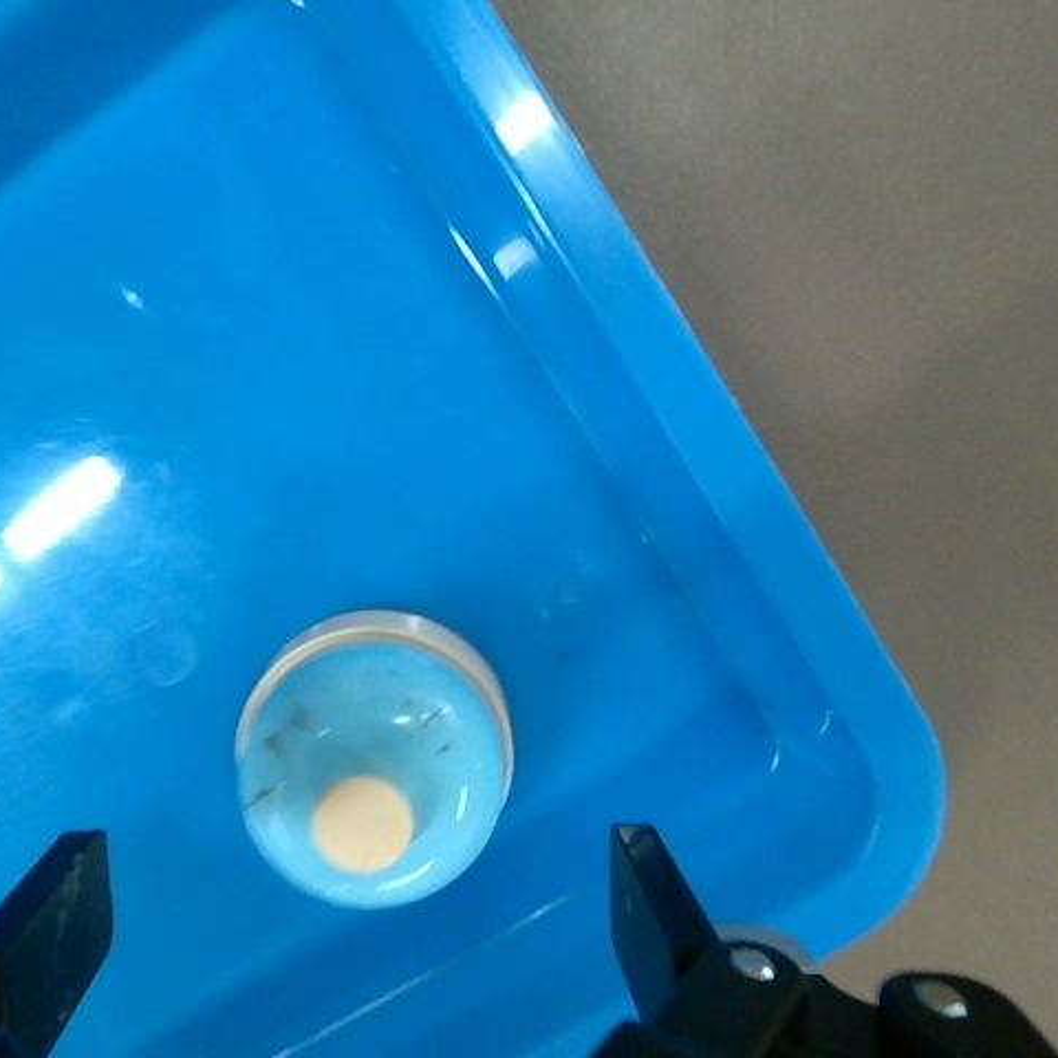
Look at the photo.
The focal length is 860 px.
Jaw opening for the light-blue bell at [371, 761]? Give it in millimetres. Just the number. 61
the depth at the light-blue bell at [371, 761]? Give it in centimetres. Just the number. 17.4
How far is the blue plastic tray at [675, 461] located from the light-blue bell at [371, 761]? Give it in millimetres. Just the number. 86
